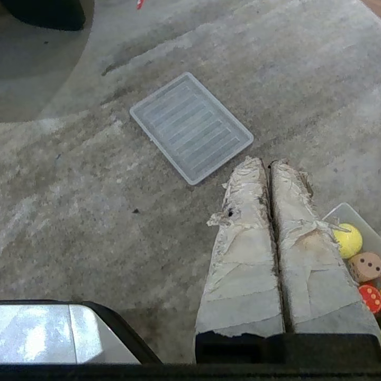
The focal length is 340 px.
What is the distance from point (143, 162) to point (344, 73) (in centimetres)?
53.8

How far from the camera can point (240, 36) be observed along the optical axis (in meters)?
0.915

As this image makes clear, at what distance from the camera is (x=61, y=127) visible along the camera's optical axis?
896mm

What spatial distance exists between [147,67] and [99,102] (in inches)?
6.10

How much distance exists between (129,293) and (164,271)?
79 mm

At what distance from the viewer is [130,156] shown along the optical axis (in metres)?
0.821

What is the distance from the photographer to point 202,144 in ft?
2.604

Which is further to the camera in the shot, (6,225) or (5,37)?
(5,37)

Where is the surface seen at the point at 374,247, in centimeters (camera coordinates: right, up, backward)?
(33.3, -10.3, -57.8)

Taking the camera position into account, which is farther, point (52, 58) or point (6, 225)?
point (52, 58)

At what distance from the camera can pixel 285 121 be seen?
2.557 ft

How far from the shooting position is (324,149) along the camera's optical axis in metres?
0.732

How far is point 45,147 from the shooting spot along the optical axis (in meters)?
0.880

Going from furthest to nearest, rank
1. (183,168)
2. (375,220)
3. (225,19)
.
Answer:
(225,19), (183,168), (375,220)

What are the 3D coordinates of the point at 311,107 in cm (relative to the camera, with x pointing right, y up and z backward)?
(28.9, 19.8, -78.2)

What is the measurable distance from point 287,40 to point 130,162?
522 mm

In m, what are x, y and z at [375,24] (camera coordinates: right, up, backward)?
(0.495, 0.447, -0.852)

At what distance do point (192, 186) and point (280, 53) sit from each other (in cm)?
43.1

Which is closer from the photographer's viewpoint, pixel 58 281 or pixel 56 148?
pixel 58 281

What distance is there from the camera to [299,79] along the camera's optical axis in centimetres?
82.1

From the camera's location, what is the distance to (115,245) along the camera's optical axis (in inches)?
29.13

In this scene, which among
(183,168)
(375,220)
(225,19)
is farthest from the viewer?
(225,19)

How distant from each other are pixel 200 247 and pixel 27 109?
594 mm
